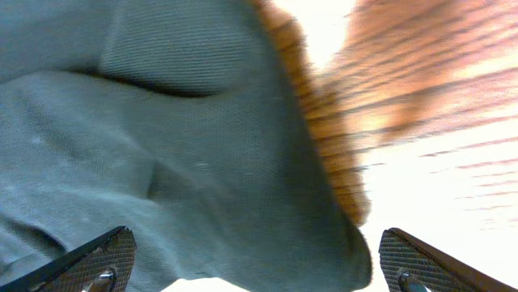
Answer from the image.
Q: Report the distance the grey garment near 193,169 lies ahead of the fingertips along the gripper's heading. (in meters) Digits only.
A: 0.036
Q: For a straight-on approach to the grey garment near 193,169, what lateral and vertical repositioning does the gripper need first in meters? Digits only. Use signs: + is right and down.
A: -0.030, -0.009
